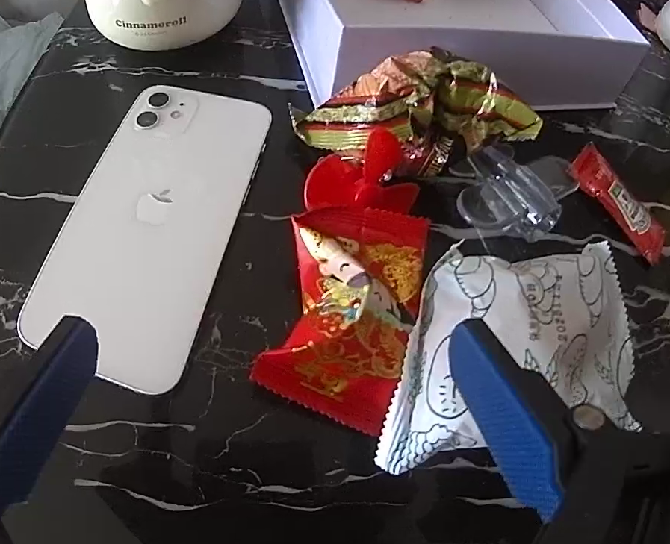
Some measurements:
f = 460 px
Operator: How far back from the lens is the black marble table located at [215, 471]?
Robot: About 0.150 meters from the camera.
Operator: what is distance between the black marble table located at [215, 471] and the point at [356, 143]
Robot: Roughly 0.140 meters in a straight line.
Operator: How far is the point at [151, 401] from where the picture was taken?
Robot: Around 0.155 meters.
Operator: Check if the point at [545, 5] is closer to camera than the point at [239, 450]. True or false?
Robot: False
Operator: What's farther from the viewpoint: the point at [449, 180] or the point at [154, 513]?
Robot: The point at [449, 180] is the more distant one.
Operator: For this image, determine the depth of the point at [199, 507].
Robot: It's 0.143 meters away.
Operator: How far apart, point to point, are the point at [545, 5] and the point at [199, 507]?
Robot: I get 0.402 meters.
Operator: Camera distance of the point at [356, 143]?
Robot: About 0.185 meters from the camera.
